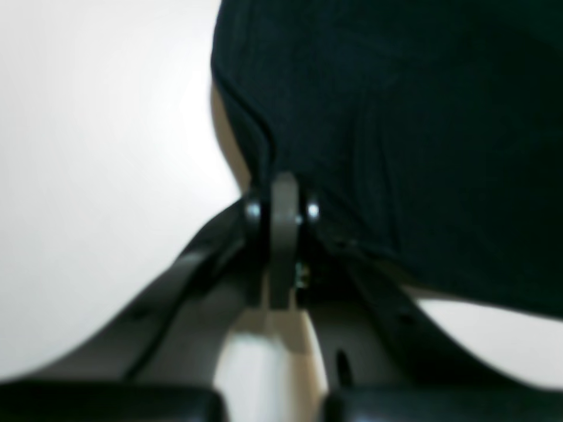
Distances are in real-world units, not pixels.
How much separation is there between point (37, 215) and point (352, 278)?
12.4 centimetres

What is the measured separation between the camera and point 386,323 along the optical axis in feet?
0.202

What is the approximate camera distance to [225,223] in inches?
3.71

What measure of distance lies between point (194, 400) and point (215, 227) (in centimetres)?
5.8

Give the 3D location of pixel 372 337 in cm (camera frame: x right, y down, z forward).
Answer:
(1.8, 2.5, 6.3)

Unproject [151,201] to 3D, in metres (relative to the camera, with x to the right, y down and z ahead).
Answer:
(-0.053, -0.004, 0.129)

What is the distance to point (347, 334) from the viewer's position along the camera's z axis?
0.076 meters

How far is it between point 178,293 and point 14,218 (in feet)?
0.332

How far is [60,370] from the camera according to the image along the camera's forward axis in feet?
0.154

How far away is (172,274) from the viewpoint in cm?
7.2

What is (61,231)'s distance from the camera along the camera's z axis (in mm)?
123

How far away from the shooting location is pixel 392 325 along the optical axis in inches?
2.40

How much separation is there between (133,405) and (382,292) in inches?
2.04

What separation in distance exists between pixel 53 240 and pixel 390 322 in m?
0.127

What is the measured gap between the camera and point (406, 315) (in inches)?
2.52

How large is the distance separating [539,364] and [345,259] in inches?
5.11

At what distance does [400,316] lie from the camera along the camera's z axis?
6.3cm

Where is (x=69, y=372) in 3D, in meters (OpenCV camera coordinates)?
(-0.032, 0.024, 0.047)
